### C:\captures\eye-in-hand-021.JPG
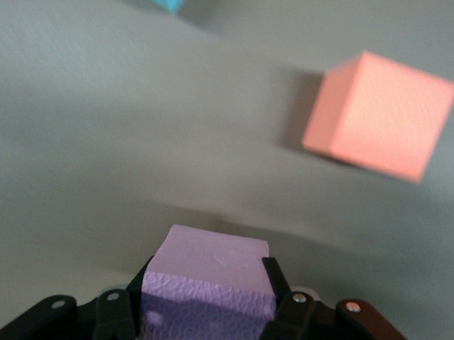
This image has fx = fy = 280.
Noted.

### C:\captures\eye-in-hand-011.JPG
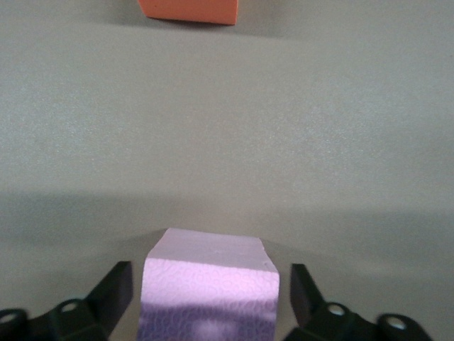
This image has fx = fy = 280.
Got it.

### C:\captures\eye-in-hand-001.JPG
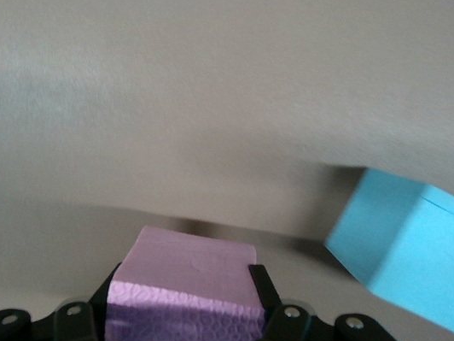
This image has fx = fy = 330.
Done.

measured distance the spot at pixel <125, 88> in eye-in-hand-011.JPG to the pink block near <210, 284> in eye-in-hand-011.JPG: 0.13 meters
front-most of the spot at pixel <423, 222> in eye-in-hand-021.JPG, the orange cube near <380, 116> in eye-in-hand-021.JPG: the orange cube near <380, 116> in eye-in-hand-021.JPG
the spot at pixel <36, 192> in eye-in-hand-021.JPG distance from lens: 0.23 meters
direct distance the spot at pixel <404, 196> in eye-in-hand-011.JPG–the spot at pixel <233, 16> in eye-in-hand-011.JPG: 0.16 meters
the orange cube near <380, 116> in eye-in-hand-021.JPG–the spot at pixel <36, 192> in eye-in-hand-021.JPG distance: 0.26 meters
